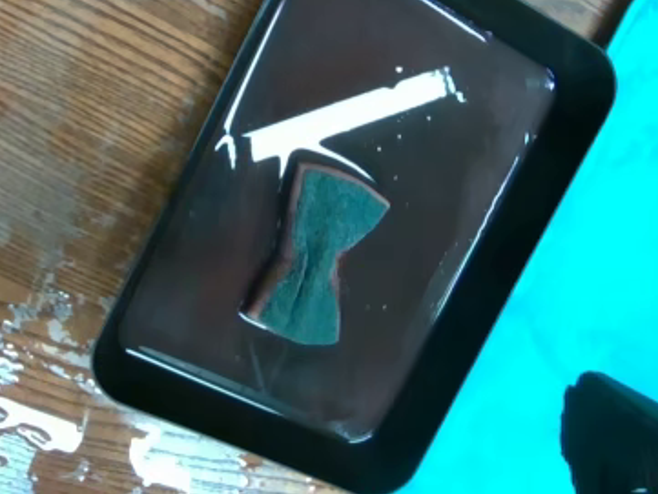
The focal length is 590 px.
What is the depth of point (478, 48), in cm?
33.4
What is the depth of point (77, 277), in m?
0.32
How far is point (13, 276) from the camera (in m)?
0.32
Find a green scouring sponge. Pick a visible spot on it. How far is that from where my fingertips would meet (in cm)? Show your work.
Where the fingertips would meet: at (273, 398), depth ≈ 9.5 cm
Green scouring sponge: at (339, 206), depth ≈ 30.8 cm
Ahead = object depth - fingertip depth = 30.8 - 9.5 = 21.3 cm
Right of the fingertips ≈ 3.2 cm
Down from the fingertips ≈ -2.5 cm
Total distance = √(ahead² + right² + down²) = √(21.3² + 3.2² + (-2.5)²) = 21.7 cm
